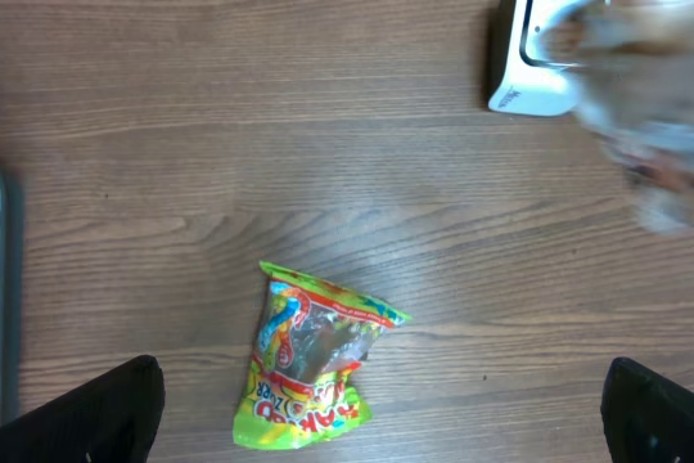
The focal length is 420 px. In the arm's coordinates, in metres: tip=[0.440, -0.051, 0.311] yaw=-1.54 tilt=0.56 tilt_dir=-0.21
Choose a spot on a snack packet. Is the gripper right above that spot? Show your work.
Snack packet: pixel (325, 322)
Going straight down, the gripper lands at: (329, 295)
Error right in the image ≈ -0.003 m
Error up in the image ≈ -0.023 m
Image right, in the arm's axes = (cos(yaw), sin(yaw)) = (cos(-1.54), sin(-1.54)) = (0.031, -1.000)
Image up, in the arm's axes = (-sin(yaw), cos(yaw)) = (1.000, 0.031)
Move = error right × image right + error up × image up = -0.003 × (0.031, -1.000) + (-0.023) × (1.000, 0.031) = (-0.023, 0.002) m
Target = tip + move = (0.440, -0.051) + (-0.023, 0.002) = (0.417, -0.049) m
Length of the move = √((-0.023)² + 0.002²) = 0.023 m
Lined up (within 0.02 m)? 0.023 ≥ 0.02, so no
